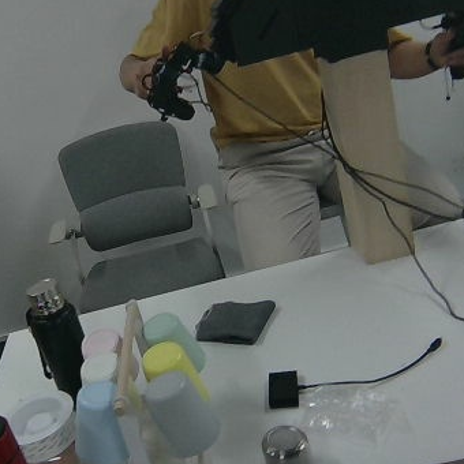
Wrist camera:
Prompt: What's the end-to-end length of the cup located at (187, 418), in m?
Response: around 0.105 m

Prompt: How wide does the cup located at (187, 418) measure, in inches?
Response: around 2.5 in

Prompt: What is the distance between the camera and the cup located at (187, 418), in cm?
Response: around 76.3 cm

